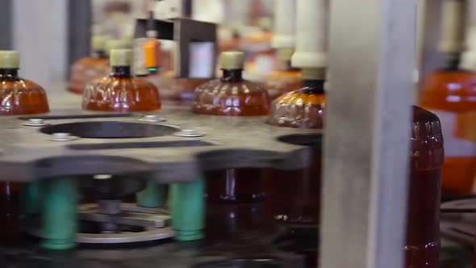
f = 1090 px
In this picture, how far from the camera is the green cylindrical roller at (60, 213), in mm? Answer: Approx. 1126 millimetres.
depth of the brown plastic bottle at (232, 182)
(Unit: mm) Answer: Approx. 1376 millimetres.
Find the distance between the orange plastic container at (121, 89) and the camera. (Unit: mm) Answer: Approx. 1512 millimetres.
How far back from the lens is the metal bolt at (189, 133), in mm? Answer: Approx. 1217 millimetres.
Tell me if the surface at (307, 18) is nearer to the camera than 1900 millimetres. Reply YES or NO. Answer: YES.
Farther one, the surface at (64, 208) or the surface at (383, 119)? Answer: The surface at (64, 208).
